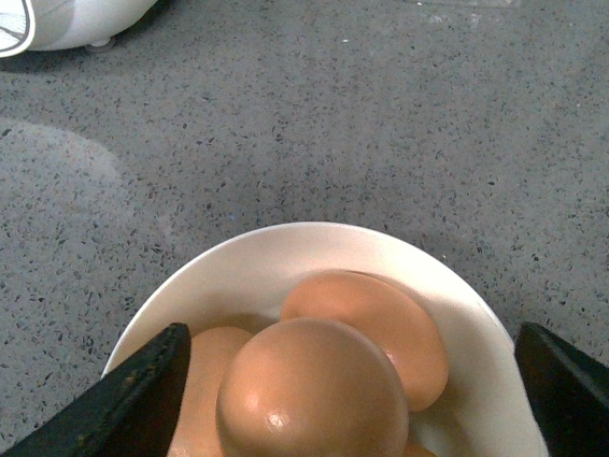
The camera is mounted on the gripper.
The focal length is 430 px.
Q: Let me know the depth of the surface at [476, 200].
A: approx. 20.1 centimeters
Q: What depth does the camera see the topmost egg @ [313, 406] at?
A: approx. 8.0 centimeters
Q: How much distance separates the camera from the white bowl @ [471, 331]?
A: approx. 12.4 centimeters
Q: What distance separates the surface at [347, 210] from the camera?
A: approx. 19.8 centimeters
